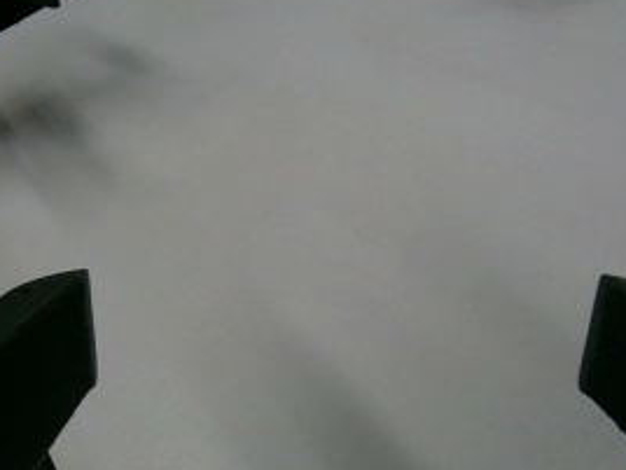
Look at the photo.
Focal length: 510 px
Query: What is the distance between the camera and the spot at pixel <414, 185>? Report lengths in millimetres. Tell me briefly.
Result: 229 mm or so.
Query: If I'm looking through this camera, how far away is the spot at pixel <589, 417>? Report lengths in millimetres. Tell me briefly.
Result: About 154 mm from the camera.
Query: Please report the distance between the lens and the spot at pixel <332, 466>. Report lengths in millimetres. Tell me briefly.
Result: Close to 162 mm.
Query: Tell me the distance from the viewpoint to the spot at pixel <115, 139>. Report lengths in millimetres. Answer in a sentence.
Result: The depth is 316 mm.
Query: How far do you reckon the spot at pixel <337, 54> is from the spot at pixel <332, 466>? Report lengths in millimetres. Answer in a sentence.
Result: They're about 235 mm apart.
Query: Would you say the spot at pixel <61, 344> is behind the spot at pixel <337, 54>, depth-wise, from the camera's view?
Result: Nope.
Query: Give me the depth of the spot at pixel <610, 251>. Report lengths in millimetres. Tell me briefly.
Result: Somewhere near 186 mm.
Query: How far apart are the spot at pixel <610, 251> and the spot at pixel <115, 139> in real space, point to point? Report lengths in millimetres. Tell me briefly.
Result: About 274 mm, straight-line.
